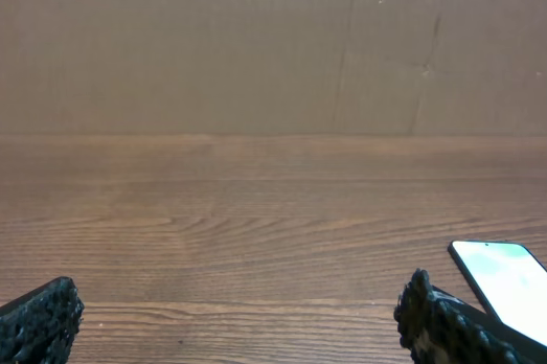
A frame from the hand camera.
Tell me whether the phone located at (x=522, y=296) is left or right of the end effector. right
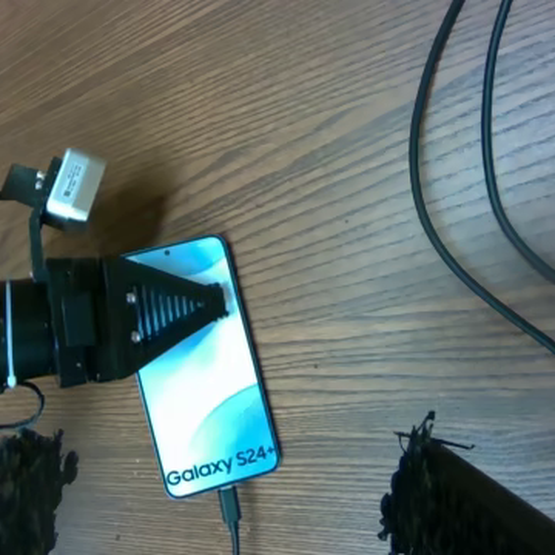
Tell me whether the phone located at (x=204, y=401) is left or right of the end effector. left
